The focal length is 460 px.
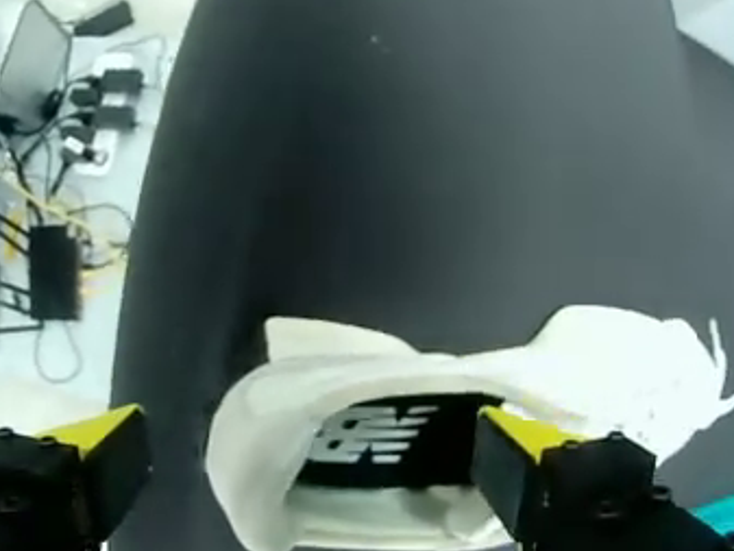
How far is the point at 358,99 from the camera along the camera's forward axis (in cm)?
24.5

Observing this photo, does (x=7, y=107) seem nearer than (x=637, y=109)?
No

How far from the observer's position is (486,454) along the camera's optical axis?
10.4 centimetres

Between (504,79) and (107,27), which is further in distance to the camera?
(107,27)

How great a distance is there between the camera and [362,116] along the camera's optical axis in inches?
9.66

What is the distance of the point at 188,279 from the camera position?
23.0cm

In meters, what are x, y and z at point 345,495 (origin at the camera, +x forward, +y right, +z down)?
(0.195, -0.008, 0.101)

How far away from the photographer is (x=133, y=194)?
32.25 inches

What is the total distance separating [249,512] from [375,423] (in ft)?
0.253

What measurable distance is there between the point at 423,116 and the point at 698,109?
25.0cm

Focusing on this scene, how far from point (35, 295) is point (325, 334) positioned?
85.7 cm

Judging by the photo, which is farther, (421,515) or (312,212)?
(312,212)

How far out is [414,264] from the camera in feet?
0.814

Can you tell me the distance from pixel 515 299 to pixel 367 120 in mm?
132

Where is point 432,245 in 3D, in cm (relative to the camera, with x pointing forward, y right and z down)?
(25.0, 3.6, -1.6)

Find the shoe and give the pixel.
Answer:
(608, 362)

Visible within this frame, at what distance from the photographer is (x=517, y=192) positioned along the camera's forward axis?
259 millimetres

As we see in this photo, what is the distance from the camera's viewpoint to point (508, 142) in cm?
25.9
